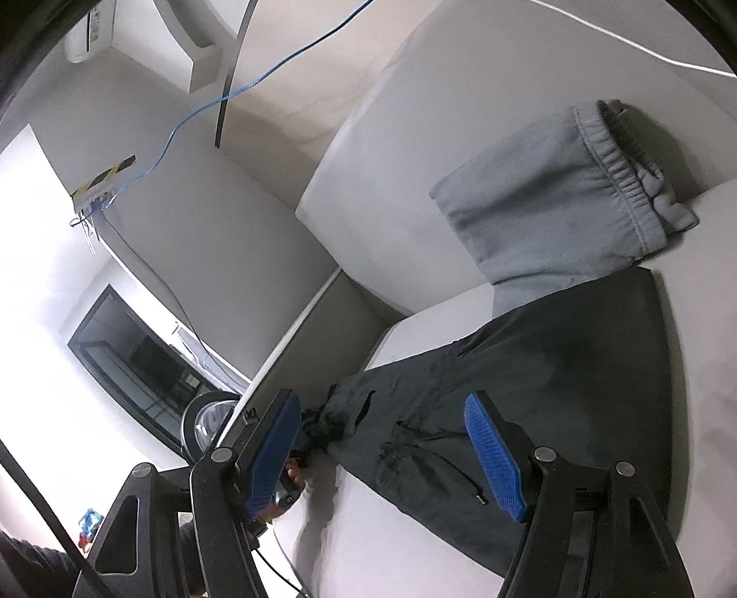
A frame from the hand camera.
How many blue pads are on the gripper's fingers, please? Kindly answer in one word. Two
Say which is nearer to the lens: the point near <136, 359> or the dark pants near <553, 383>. the dark pants
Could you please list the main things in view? There is a dark garment with a drawstring, a folded grey garment, a pale padded seat, a blue cable, a white cable and part of a person's hand.
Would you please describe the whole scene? The view is tilted and shows an indoor space with a pale, padded seat that has clothing laid on it. A gripper with two black fingers reaches in from the bottom edge. On the left, a person's hand is holding a dark device near a bright white area.
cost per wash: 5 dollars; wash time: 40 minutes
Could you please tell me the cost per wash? The cost per wash is 5 dollars.
